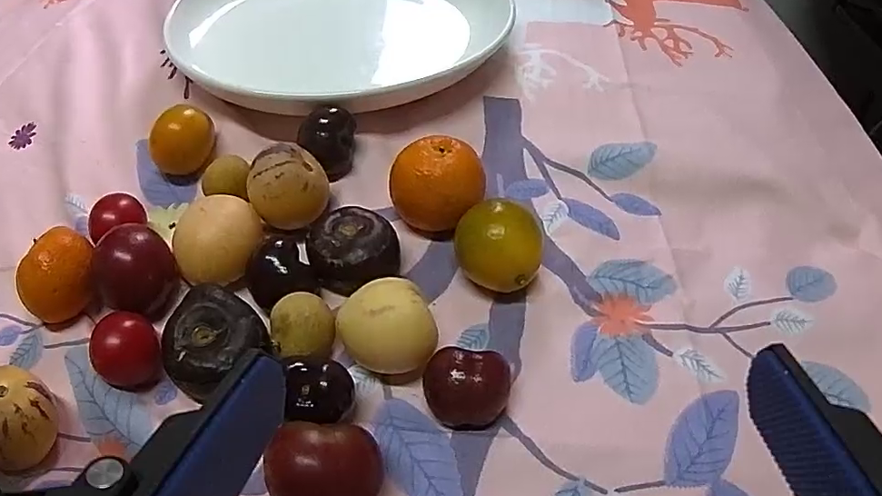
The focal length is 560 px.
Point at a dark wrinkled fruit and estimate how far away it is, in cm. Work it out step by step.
Location: (351, 244)
Endpoints: (309, 265), (395, 231)
Size in pixels = √((395 - 309)² + (265 - 231)²) = 92 px
Real size ≈ 4.0 cm
Distance from the camera = focal length × real size / size in pixels = 560 × 4.0 / 92 = 24.3 cm
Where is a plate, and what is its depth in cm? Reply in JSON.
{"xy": [355, 24], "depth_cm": 39.8}
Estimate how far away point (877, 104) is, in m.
0.959
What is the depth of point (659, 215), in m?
0.296
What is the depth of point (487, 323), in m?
0.235
